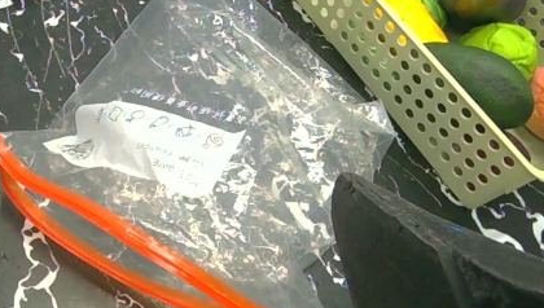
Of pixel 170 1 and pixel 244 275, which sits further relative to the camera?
pixel 170 1

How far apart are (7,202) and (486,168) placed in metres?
0.35

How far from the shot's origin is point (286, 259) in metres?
0.41

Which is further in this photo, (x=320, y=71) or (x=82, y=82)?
(x=320, y=71)

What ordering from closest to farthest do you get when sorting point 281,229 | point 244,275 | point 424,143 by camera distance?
point 244,275 < point 281,229 < point 424,143

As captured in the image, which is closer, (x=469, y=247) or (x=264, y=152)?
(x=469, y=247)

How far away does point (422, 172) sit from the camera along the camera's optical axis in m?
0.50

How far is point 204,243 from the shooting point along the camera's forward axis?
308 millimetres

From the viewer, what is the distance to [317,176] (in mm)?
458

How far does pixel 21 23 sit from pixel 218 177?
247mm

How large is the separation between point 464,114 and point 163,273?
25.0 centimetres

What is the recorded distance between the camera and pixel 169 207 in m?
0.30

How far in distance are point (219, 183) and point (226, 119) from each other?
0.05m

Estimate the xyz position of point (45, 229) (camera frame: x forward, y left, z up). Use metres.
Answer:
(0.353, 0.148, -0.051)

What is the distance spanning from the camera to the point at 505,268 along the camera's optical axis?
0.297 ft

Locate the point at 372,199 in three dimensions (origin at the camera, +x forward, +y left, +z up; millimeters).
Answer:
(128, -21, -10)

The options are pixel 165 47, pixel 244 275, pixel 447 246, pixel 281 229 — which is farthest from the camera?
pixel 165 47

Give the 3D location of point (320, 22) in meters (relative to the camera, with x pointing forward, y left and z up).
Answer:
(0.528, -0.043, 0.122)

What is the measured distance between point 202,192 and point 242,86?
0.555 feet

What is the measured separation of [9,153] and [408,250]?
11.77 inches

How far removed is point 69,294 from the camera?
355 millimetres

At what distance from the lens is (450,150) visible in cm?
47.0

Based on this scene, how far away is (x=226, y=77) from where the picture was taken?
1.500ft
